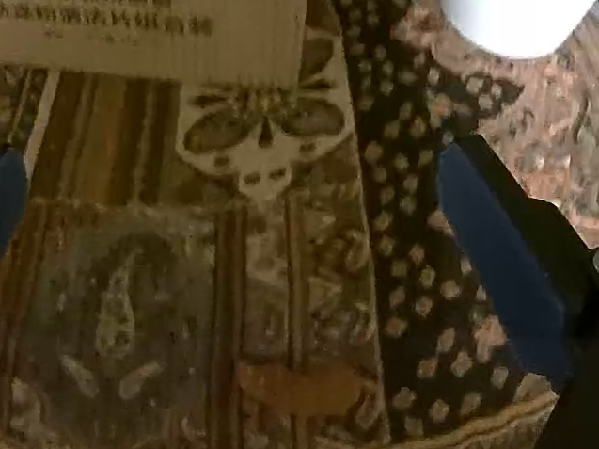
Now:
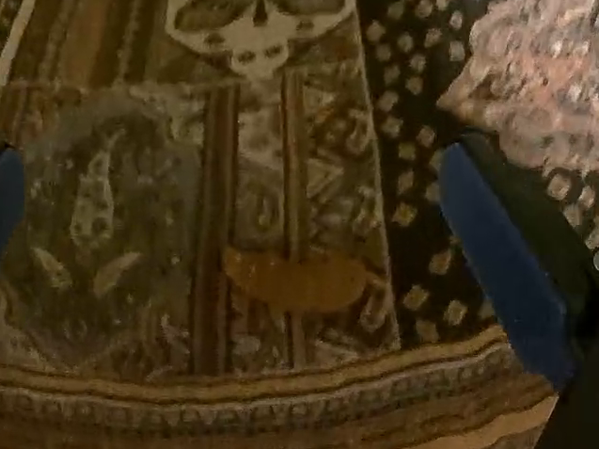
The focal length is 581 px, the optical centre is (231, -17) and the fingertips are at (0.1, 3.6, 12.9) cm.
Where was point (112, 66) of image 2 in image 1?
[127, 185]
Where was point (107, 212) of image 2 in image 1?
[128, 326]
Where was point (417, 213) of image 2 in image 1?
[408, 325]
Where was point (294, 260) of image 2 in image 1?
[298, 370]
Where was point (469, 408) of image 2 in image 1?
out of view
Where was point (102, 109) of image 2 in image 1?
[119, 228]
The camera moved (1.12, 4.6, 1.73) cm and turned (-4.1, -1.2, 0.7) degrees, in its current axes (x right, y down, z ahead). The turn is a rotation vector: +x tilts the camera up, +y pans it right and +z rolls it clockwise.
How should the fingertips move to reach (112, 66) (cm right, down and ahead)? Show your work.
Match in image 1: (127, 185)
Lens distortion: too large to triangulate
Depth ≈ 28.4 cm
Right of the camera ≈ -6.0 cm
Down from the camera ≈ 4.2 cm
From the fingertips = (right, down, depth) − fingertips = (-6.0, 4.2, 28.4) − (0.1, 3.6, 12.9) = (-6.1, 0.6, 15.5) cm
Between the fingers? no
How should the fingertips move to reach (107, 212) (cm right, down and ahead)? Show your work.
Match in image 1: (128, 326)
Lens distortion: too large to triangulate
Depth ≈ 22.6 cm
Right of the camera ≈ -5.2 cm
Down from the camera ≈ 9.6 cm
From the fingertips = (right, down, depth) − fingertips = (-5.2, 9.6, 22.6) − (0.1, 3.6, 12.9) = (-5.3, 6.0, 9.7) cm
Between the fingers? no
